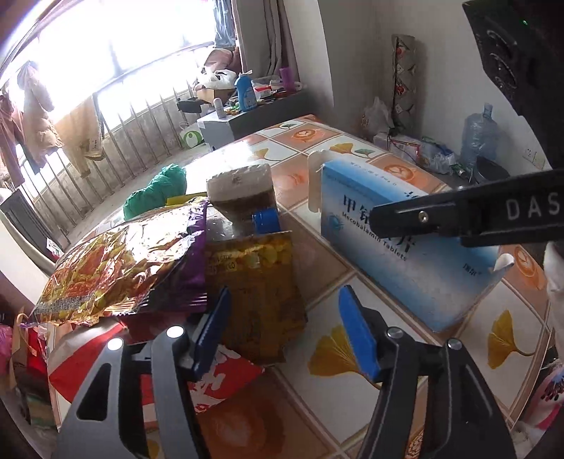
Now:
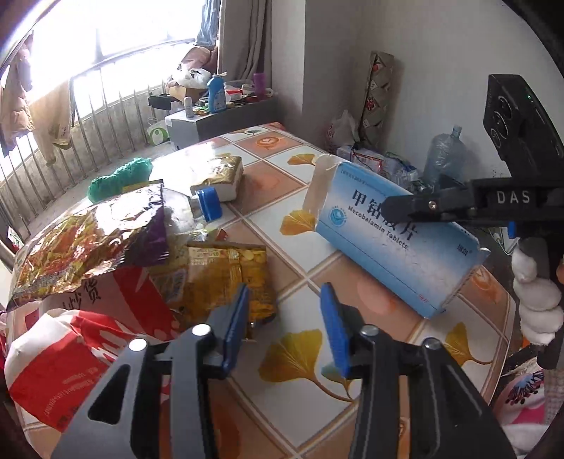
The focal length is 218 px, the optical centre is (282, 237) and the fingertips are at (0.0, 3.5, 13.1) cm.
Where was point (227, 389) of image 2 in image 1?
[275, 384]
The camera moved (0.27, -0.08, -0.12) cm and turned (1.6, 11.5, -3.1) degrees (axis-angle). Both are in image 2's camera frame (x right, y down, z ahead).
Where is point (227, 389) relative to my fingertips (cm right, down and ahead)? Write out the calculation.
Match in image 1: (275, 384)
Lens distortion: too large to triangulate
Depth ~ 11.4 cm
Right of the camera ~ -3.6 cm
Down from the camera ~ 10.0 cm
From the fingertips = (right, down, depth) - fingertips = (-3.6, 10.0, 11.4) - (0.0, 3.5, 13.1) = (-3.6, 6.5, -1.7) cm
Between the fingers? no
